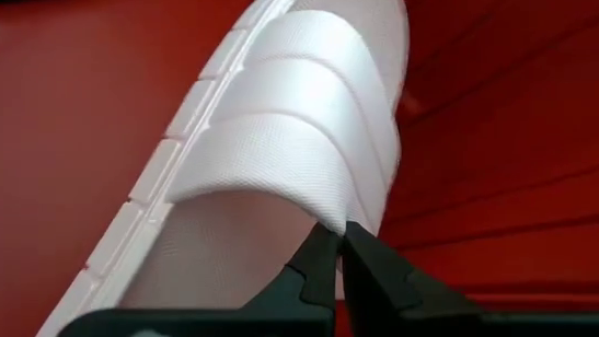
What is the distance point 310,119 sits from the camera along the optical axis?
0.120 m

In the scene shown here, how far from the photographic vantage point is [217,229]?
0.146 metres

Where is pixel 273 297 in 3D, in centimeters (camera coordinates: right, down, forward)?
(-0.4, 2.2, 6.0)

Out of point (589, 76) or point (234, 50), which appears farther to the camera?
point (589, 76)

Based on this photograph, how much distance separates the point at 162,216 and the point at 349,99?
0.079m

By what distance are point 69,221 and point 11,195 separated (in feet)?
0.092

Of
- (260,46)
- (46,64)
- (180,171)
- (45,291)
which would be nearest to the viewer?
(180,171)

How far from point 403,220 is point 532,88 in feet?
0.338

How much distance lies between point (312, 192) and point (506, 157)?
0.456ft

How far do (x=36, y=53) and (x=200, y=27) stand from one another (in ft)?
0.322

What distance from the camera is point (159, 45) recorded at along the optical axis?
0.229 meters

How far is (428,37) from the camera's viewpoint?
21.8cm

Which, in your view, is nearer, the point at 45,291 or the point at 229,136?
the point at 229,136

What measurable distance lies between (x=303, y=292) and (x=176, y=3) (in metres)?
0.242

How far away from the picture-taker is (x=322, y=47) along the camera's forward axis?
0.133 m

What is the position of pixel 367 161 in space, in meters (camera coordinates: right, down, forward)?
(0.028, -0.003, 0.143)

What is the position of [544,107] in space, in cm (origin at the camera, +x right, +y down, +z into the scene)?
(13.0, -3.2, 18.5)

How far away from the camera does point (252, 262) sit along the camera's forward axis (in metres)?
0.153

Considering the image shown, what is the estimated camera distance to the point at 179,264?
139 millimetres

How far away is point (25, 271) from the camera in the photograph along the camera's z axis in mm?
164

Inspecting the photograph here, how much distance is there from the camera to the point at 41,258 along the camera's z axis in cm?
16.8

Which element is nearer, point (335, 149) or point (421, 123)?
point (335, 149)

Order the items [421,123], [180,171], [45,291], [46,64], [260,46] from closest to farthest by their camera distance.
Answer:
[180,171], [260,46], [45,291], [46,64], [421,123]
